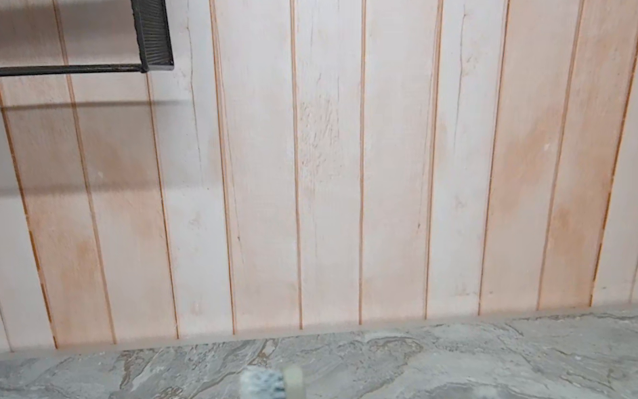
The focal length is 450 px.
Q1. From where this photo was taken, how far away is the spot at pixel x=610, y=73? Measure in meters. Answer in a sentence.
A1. The scene depth at the spot at pixel x=610, y=73 is 0.475 m.

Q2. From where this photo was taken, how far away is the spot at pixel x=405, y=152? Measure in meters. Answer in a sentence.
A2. The scene depth at the spot at pixel x=405, y=152 is 0.465 m.

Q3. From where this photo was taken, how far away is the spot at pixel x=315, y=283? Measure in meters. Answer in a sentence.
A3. The scene depth at the spot at pixel x=315, y=283 is 0.483 m.

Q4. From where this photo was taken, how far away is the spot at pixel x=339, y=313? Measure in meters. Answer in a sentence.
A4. The scene depth at the spot at pixel x=339, y=313 is 0.495 m.

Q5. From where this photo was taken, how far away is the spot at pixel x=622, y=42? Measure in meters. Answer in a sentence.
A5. The scene depth at the spot at pixel x=622, y=42 is 0.470 m.

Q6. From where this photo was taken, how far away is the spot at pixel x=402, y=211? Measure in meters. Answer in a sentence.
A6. The scene depth at the spot at pixel x=402, y=211 is 0.478 m.

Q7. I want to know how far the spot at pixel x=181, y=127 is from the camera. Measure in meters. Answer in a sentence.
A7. The spot at pixel x=181, y=127 has a depth from the camera of 0.433 m.

